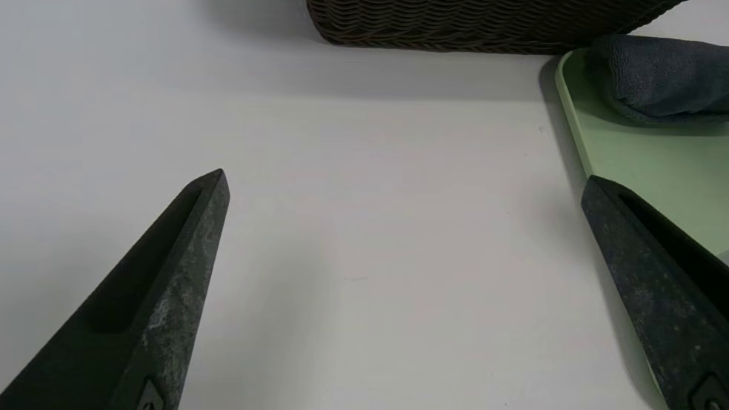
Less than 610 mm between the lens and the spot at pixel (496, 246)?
Yes.
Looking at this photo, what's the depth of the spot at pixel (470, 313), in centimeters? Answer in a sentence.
The range from the camera to the spot at pixel (470, 313) is 25.6 cm.
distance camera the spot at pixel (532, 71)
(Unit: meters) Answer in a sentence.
The range from the camera to the spot at pixel (532, 71) is 0.359 m.
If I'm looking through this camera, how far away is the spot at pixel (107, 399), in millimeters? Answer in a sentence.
The estimated depth of the spot at pixel (107, 399) from the camera is 63 mm.
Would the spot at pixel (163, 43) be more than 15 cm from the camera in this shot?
Yes.
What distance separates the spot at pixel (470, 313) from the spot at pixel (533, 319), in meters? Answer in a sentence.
The actual distance between the spot at pixel (470, 313) and the spot at pixel (533, 319) is close to 0.036 m.
